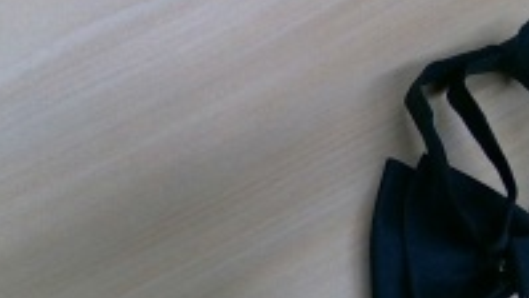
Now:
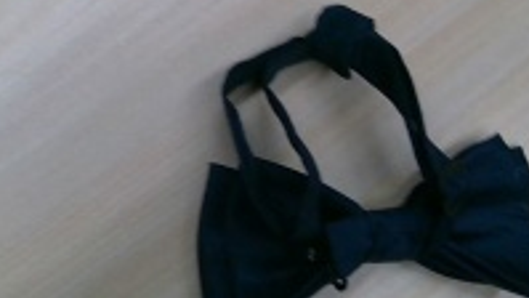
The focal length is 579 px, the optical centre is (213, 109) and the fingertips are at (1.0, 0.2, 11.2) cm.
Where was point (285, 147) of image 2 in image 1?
[466, 151]
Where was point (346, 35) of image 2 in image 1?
out of view
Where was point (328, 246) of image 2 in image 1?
[514, 260]
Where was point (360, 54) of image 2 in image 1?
out of view
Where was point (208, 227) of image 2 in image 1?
[382, 222]
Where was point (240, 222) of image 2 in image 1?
[420, 221]
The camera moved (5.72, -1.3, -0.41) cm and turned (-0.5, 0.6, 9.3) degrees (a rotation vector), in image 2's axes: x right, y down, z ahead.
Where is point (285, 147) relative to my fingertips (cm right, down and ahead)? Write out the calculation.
In image 1: (466, 151)
Lens distortion: small
Without the rotation = (466, 151) rotated by (0.5, -0.6, -9.3) degrees = (462, 105)
Parallax in x = 462 − 285 = 177 px
Pixels from centre = 462 − 213 = 249 px
Depth = (focal length × move right − pixels from centre × move ahead) / parallax = (579 × 5.72 − 249 × (-0.41)) / 177 = (3311.88 − (-102.09)) / 177 = 3413.97 / 177 = 19.3 cm
Right of the camera = (x − centre x) × depth / focal length = (285 − 213) × 19.3 / 579 = 2.4 cm
Down from the camera = (y − centre y) × depth / focal length = (147 − 109) × 19.3 / 579 = 1.3 cm
Offset = (right, down, depth) − fingertips = (2.4, 1.3, 19.3) − (1.0, 0.2, 11.2) = (1.4, 1.1, 8.1) cm
Between the fingers? no
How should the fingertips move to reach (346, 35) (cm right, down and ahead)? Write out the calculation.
In image 1: out of view, so can't triangulate
Depth by eye ≈ 18.8 cm
Right of the camera = (x − centre x) × depth / focal length = (346 − 213) × 18.8 / 579 = 4.3 cm
Down from the camera = (y − centre y) × depth / focal length = (35 − 109) × 18.8 / 579 = -2.4 cm
Offset = (right, down, depth) − fingertips = (4.3, -2.4, 18.8) − (1.0, 0.2, 11.2) = (3.3, -2.6, 7.6) cm
Between the fingers? no
